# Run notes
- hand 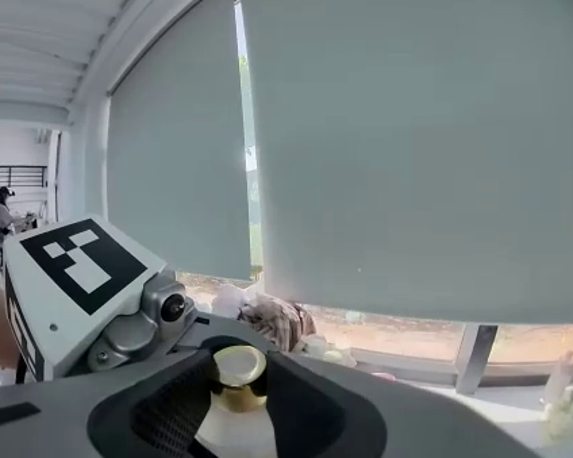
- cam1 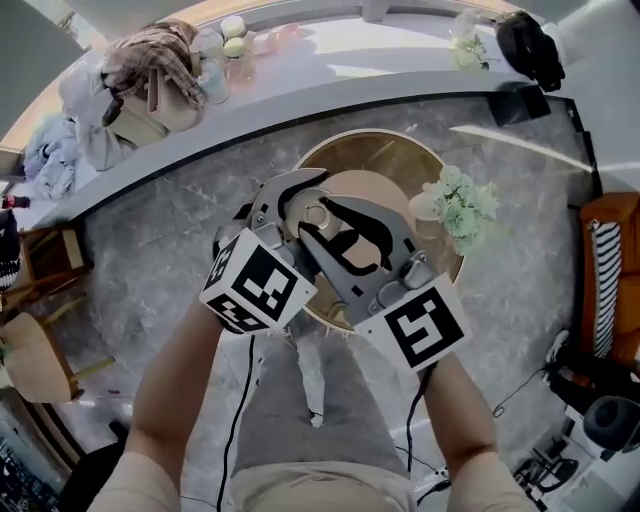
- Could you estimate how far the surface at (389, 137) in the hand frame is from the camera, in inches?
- From where the picture was taken, the surface at (389, 137) in the hand frame is about 24.5 in away.
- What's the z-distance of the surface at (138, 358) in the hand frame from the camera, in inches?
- The z-distance from the camera to the surface at (138, 358) in the hand frame is 2.9 in.
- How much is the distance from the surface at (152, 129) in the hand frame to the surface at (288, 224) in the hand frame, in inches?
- The 3D distance between the surface at (152, 129) in the hand frame and the surface at (288, 224) in the hand frame comes to 47.1 in.
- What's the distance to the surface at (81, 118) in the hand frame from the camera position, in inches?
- The range from the camera to the surface at (81, 118) in the hand frame is 59.4 in.
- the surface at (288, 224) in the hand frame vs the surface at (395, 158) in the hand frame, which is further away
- Of the surface at (288, 224) in the hand frame and the surface at (395, 158) in the hand frame, the one with the larger depth is the surface at (288, 224) in the hand frame.
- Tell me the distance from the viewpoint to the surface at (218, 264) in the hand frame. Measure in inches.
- The estimated depth of the surface at (218, 264) in the hand frame from the camera is 35.4 in.
